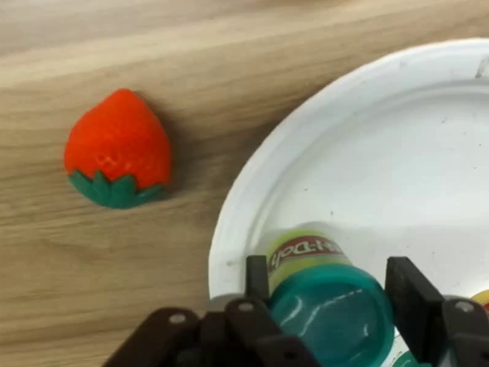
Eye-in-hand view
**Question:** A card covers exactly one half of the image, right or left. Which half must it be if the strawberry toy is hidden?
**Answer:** Left.

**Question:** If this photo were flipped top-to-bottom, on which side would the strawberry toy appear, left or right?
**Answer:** Left.

